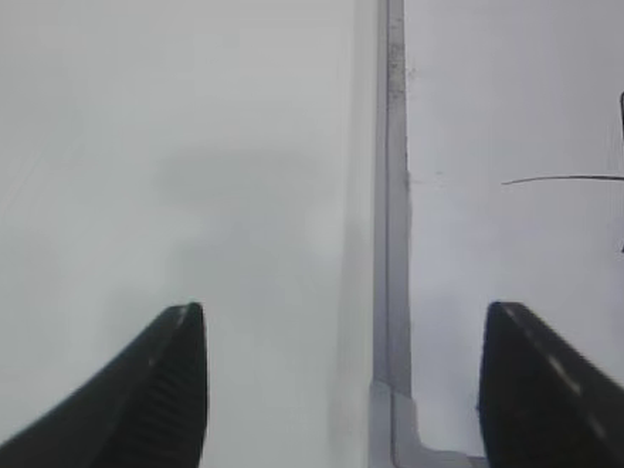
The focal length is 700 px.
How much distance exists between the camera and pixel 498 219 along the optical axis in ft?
1.166

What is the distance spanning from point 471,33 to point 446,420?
246mm

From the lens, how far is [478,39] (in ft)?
1.405

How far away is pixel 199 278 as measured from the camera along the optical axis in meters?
0.357

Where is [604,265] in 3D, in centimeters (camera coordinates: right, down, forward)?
(14.1, 1.5, 33.6)

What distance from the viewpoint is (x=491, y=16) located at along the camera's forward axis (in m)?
0.439

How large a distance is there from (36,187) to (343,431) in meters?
0.220

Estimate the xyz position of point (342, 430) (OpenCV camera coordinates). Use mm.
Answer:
(13, 84, 310)

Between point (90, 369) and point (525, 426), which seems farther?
point (90, 369)

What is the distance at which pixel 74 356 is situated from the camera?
340 mm

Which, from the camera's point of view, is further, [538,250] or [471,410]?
[538,250]

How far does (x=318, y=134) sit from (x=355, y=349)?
0.442 feet

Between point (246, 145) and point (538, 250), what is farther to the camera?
point (246, 145)

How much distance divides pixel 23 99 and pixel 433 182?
0.260 metres

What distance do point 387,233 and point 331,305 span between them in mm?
48

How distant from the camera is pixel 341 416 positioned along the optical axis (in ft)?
1.028

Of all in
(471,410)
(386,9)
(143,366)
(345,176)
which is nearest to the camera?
(143,366)

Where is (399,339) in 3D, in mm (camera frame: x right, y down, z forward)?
(40, 48, 325)

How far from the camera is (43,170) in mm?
405

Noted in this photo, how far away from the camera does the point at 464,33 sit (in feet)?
1.416

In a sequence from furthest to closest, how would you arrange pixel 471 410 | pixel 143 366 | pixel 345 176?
pixel 345 176 → pixel 471 410 → pixel 143 366

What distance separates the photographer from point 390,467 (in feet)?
0.949

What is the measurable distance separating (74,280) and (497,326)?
0.294 m
